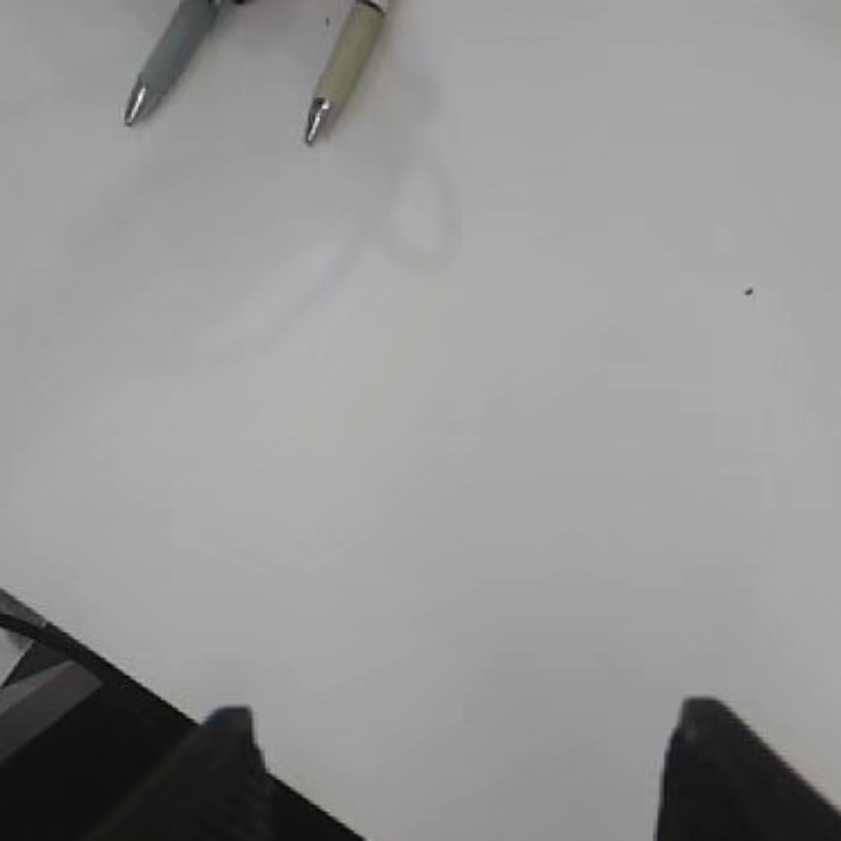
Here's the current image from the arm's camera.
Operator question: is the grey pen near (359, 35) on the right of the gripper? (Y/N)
N.
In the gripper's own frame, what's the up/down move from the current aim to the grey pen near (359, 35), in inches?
2.3 inches up.
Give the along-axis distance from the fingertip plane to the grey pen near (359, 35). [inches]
13.6 inches.
